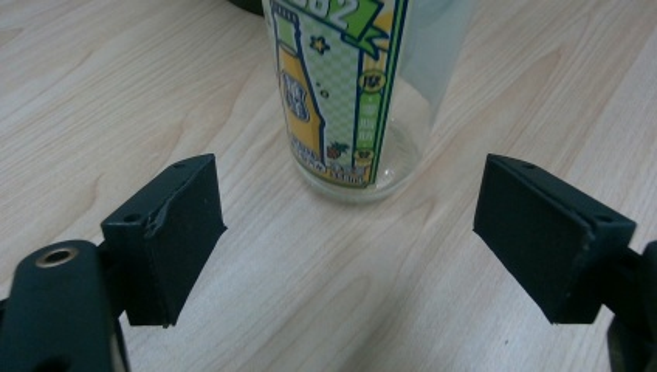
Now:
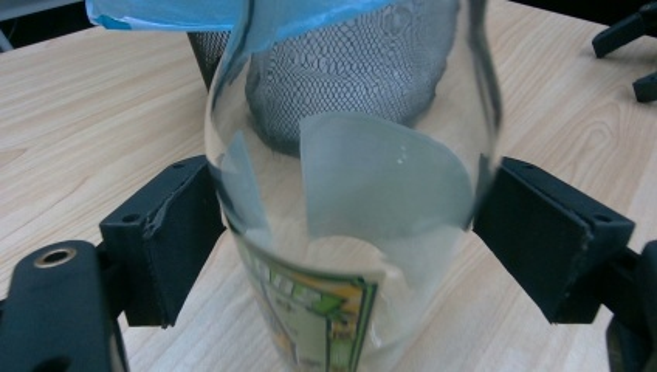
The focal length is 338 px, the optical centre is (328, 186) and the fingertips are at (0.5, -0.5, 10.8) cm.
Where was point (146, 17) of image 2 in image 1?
out of view
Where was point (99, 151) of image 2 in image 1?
[99, 26]
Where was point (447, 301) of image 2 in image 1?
[457, 136]
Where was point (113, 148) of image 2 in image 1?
[112, 23]
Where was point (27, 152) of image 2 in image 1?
[24, 31]
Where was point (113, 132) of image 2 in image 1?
[109, 9]
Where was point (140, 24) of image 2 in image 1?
out of view
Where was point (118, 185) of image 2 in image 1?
[125, 55]
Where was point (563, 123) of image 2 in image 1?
out of view
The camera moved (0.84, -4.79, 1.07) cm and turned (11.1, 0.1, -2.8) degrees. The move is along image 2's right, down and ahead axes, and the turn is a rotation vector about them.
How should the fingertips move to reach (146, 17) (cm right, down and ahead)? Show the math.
Match in image 1: out of view, so can't triangulate
Estimated depth ≈ 12.5 cm
Right of the camera = (x − centre x) × depth / focal length = (146 − 328) × 12.5 / 338 = -6.7 cm
Down from the camera = (y − centre y) × depth / focal length = (17 − 186) × 12.5 / 338 = -6.2 cm
Offset = (right, down, depth) − fingertips = (-6.7, -6.2, 12.5) − (0.5, -0.5, 10.8) = (-7.2, -5.7, 1.7) cm
Would the fingertips close on that exact spot? no
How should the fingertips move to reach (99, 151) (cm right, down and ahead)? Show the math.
Match in image 1: (99, 26)
Lens distortion: small
With the camera's turn undone = (99, 26) rotated by (-11.1, -0.1, 2.8) degrees = (120, 90)
Shift in y = 90 − 151 = -61 px
Pixels from centre = 90 − 186 = -96 px
Depth = (focal length × move down − pixels from centre × move ahead) / shift = (338 × (-4.79) − (-96) × 1.07) / (-61) = (-1619.02 − (-102.72)) / (-61) = -1516.3 / (-61) = 24.9 cm
Right of the camera ≈ -17.1 cm
Down from the camera ≈ -2.6 cm
Offset = (right, down, depth) − fingertips = (-17.1, -2.6, 24.9) − (0.5, -0.5, 10.8) = (-17.6, -2.1, 14.1) cm
Would the fingertips close on that exact spot? no
